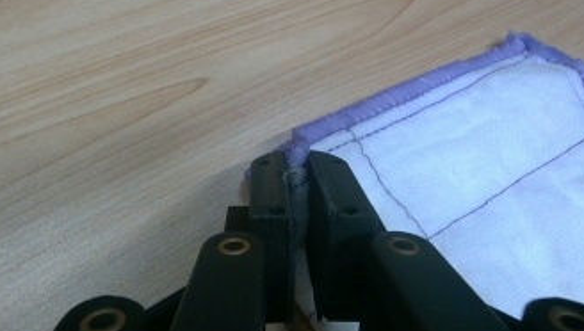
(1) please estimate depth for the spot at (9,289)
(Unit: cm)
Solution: 8.8 centimeters
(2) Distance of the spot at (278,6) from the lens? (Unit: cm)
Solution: 14.9 centimeters
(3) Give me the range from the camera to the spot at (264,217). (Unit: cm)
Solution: 7.6 centimeters
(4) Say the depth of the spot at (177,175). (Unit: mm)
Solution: 111 millimeters
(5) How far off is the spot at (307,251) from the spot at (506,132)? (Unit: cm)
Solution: 7.6 centimeters
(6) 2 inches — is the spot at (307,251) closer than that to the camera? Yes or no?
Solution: no
